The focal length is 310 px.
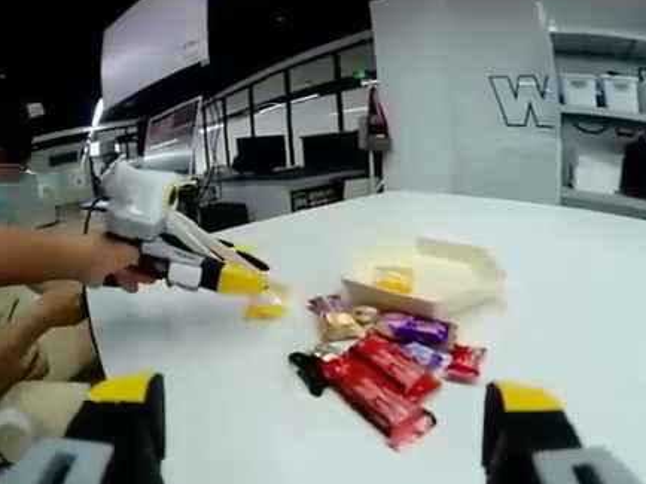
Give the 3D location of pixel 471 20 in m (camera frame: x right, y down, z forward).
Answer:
(1.334, -1.991, 2.048)

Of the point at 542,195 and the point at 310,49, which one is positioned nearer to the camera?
the point at 542,195

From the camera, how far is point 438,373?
229 millimetres

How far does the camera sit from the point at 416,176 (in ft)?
8.75

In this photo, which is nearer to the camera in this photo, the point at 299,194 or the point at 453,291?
the point at 453,291

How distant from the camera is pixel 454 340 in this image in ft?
0.85

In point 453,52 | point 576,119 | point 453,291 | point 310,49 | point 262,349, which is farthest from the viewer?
point 310,49

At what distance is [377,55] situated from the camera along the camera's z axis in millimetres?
2544

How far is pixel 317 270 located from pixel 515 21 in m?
2.88

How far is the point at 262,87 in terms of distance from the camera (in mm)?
4403

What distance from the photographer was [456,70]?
7.594 feet

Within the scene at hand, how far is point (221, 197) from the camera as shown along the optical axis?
2899mm

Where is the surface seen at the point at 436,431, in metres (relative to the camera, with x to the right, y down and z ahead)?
(0.076, 0.126, 0.171)

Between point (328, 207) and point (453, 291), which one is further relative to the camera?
point (328, 207)

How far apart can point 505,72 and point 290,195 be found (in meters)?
2.13

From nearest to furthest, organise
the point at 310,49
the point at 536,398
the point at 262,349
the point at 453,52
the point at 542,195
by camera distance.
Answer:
1. the point at 536,398
2. the point at 262,349
3. the point at 542,195
4. the point at 453,52
5. the point at 310,49

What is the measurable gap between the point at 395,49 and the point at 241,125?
10.212 feet

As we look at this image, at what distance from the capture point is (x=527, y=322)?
10.88 inches

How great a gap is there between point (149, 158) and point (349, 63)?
10.860ft

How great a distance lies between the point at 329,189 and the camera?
2.63 m

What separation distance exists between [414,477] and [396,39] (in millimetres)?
3076

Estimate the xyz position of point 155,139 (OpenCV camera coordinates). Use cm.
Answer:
(-55.3, -33.9, 88.7)

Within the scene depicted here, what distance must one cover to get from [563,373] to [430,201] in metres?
0.89
